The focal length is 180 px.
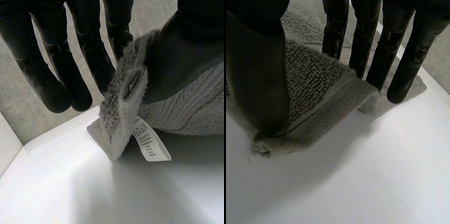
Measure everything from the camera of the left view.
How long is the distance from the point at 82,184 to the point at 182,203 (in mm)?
137

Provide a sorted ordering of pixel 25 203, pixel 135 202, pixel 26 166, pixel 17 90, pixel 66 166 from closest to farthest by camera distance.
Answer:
pixel 135 202 < pixel 25 203 < pixel 66 166 < pixel 26 166 < pixel 17 90

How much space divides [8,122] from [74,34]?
38.2cm

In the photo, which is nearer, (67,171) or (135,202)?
(135,202)

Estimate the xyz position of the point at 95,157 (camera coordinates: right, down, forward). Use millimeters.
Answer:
(-26, 73, 296)

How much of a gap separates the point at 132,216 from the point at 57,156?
0.263 m

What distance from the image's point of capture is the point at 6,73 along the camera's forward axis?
60.5cm

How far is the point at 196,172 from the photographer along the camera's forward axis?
0.554 feet

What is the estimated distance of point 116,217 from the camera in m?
0.163

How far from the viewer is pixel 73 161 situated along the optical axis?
0.321m

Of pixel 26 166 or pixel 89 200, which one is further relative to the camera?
pixel 26 166

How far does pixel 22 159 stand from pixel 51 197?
0.296 metres

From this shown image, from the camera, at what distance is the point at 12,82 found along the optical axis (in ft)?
2.014

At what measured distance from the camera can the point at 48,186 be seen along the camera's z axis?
0.277 m

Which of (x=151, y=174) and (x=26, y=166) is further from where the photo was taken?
(x=26, y=166)

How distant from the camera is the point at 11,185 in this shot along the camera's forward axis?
35.7cm

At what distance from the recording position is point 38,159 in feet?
1.382

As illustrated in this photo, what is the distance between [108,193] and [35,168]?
9.46 inches

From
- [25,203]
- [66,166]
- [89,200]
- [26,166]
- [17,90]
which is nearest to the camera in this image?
[89,200]

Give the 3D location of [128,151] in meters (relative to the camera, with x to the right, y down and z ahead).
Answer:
(0.023, 0.057, 0.263)

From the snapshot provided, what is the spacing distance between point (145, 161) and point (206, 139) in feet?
0.241

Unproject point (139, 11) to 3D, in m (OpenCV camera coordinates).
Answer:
(0.098, -0.357, 0.649)

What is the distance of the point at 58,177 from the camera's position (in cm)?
29.1
